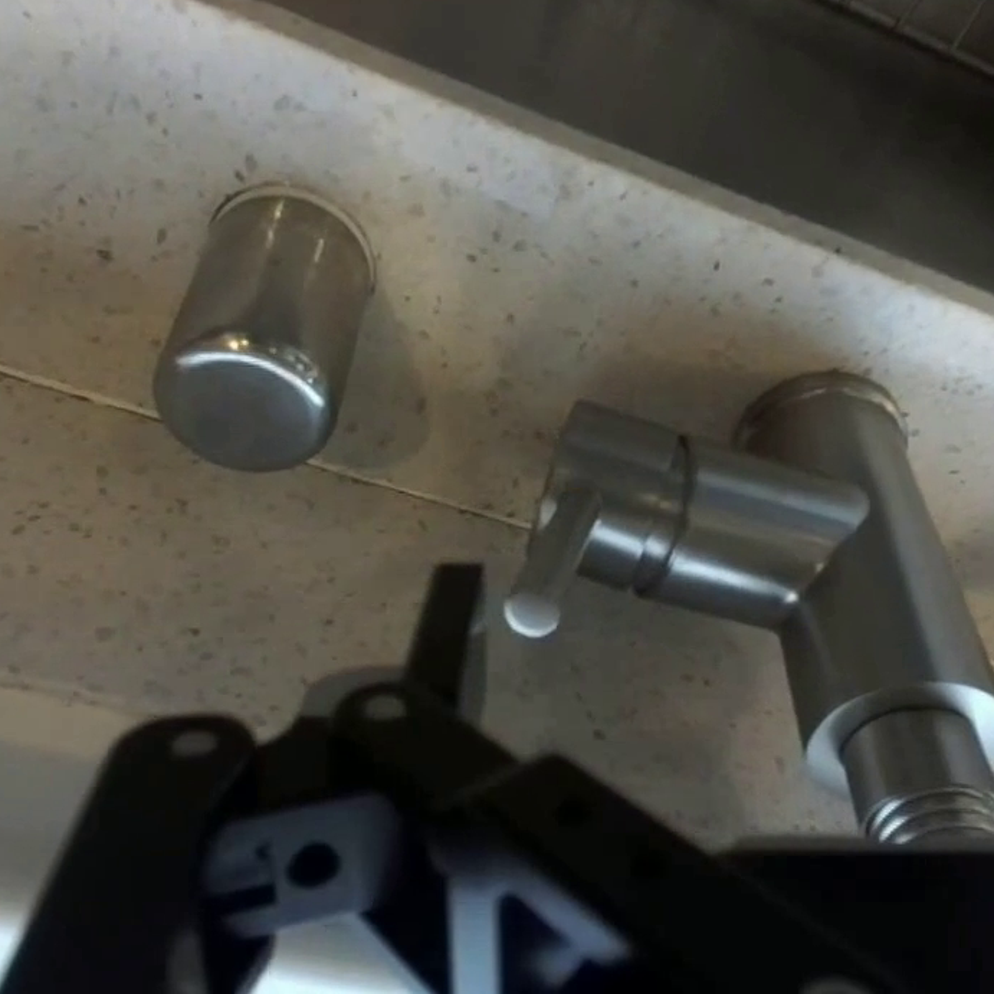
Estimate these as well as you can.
**Question:** 3 centimetres of clearance, enough for the metal cap?
**Answer:** No

**Question:** From this vantage point, how far off is the handle? (in cm)
**Answer:** 22.0

**Question:** how far away is the metal cap from the camera in this shot
(in cm)
**Answer:** 23.7

**Question:** distance the handle at x=551, y=564 and the metal cap at x=256, y=341
(in cm)
**Answer:** 8.4

